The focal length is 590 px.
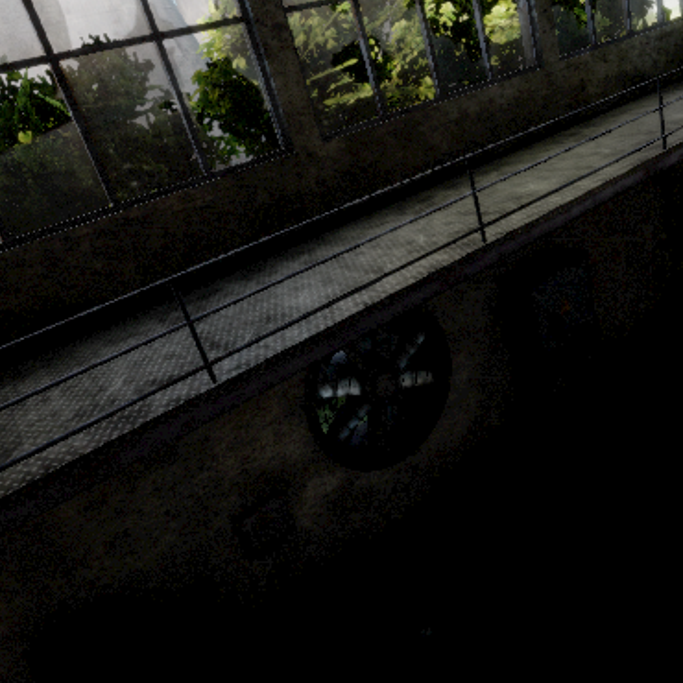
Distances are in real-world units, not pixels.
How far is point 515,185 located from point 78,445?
4730 millimetres

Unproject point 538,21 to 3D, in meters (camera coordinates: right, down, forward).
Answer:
(2.65, -4.29, 7.69)

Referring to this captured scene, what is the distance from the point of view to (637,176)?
5.50 meters

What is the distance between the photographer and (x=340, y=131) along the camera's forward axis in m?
6.50

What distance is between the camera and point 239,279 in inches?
225

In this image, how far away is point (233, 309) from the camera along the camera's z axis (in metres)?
4.84

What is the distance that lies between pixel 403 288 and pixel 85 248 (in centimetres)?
297

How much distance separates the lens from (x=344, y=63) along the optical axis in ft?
39.6

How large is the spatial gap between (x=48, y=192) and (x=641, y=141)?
15753mm

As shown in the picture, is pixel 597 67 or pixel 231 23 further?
pixel 597 67

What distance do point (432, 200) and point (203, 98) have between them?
366 inches

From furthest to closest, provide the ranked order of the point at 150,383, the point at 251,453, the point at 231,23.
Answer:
the point at 251,453 → the point at 231,23 → the point at 150,383

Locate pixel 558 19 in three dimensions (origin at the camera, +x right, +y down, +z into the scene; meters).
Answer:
(7.55, -11.15, 19.84)

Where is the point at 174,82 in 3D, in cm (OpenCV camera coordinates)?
(-153, -240, 551)

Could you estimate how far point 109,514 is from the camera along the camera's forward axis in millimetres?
5833

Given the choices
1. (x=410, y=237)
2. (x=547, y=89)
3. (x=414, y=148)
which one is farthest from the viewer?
(x=547, y=89)

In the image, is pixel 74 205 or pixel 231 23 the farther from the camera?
pixel 74 205

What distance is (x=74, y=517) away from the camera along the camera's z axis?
18.6 feet

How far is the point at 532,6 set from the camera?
765cm

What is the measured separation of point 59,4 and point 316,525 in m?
71.8

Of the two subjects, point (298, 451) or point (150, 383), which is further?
point (298, 451)

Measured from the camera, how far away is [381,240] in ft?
18.0

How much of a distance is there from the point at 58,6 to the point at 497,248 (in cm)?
7288
